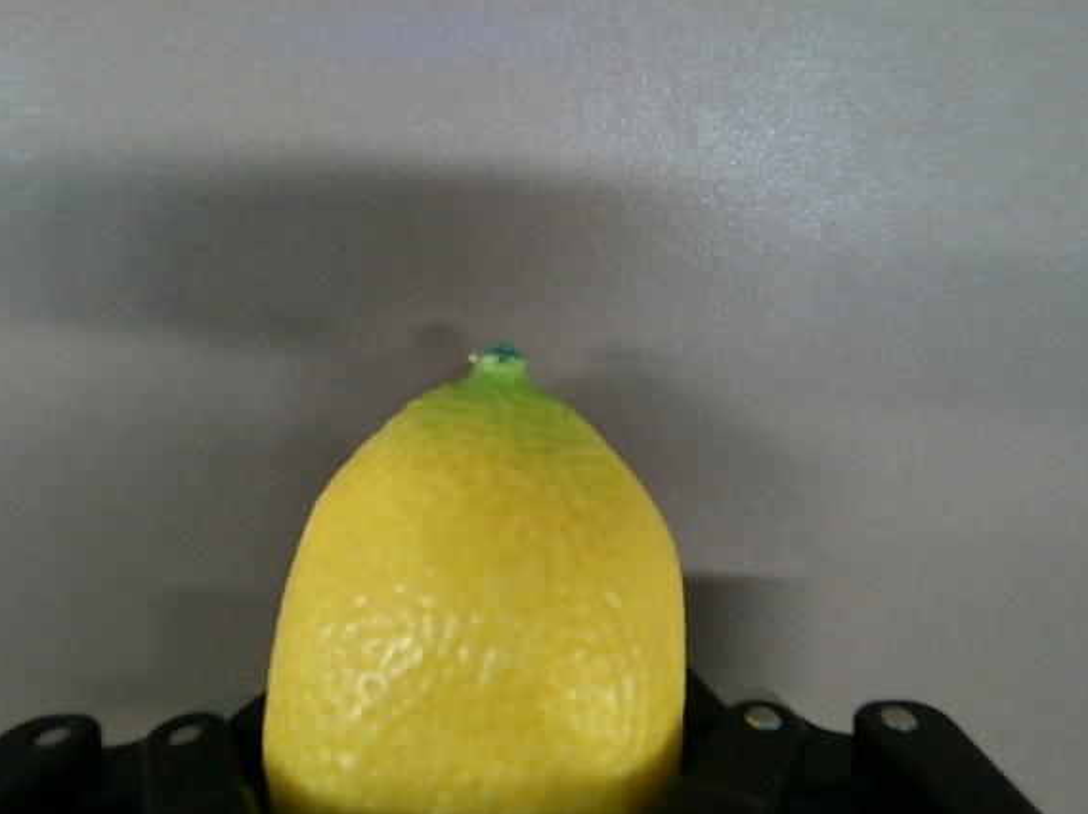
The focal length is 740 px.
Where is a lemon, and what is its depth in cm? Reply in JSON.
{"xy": [478, 664], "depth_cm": 8.8}
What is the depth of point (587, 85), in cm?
13.3
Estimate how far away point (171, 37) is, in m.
0.13
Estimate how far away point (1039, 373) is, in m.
0.14
